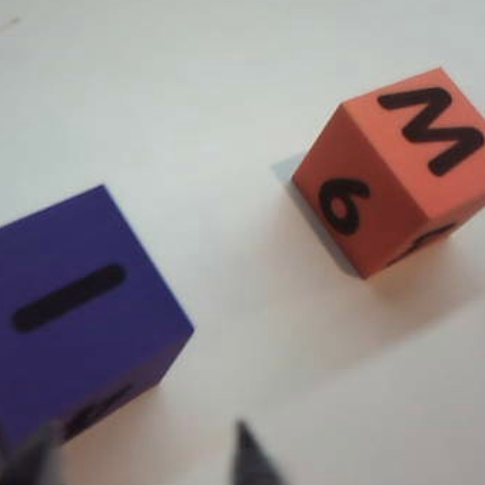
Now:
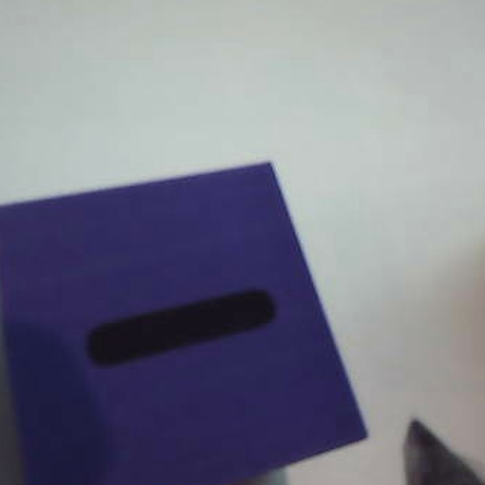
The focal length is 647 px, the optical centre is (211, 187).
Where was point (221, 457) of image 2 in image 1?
[109, 362]
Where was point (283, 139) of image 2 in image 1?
[120, 164]
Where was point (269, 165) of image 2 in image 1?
[102, 186]
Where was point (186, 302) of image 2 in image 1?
[68, 282]
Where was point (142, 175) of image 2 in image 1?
[22, 215]
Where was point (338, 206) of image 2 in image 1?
[169, 201]
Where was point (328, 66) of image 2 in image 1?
[140, 103]
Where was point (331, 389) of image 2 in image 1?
[167, 309]
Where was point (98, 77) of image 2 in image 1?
out of view
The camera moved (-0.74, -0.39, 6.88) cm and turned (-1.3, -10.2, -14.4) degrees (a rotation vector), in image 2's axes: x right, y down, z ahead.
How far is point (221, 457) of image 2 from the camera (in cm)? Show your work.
In image 1: (109, 362)
Lens distortion: small
Corrected for the turn = (109, 362) rotated by (1.3, 10.2, 14.4) degrees = (187, 328)
Shift in y = 328 − 457 = -129 px
Pixels from centre = 328 − 187 = 141 px
Depth = (focal length × move down − pixels from centre × move ahead) / shift = (647 × (-0.39) − 141 × 6.88) / (-129) = (-252.33 − 970.08) / (-129) = -1222.41 / (-129) = 9.5 cm
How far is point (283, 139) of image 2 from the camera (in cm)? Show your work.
In image 1: (120, 164)
Lens distortion: small
Corrected for the turn = (120, 164) rotated by (1.3, 10.2, 14.4) degrees = (245, 142)
Shift in x = 245 − 283 = -38 px
Pixels from centre = 245 − 211 = 34 px
Depth = (focal length × move right − pixels from centre × move ahead) / shift = (647 × (-0.74) − 34 × 6.88) / (-38) = (-478.78 − 233.92) / (-38) = -712.7 / (-38) = 18.8 cm
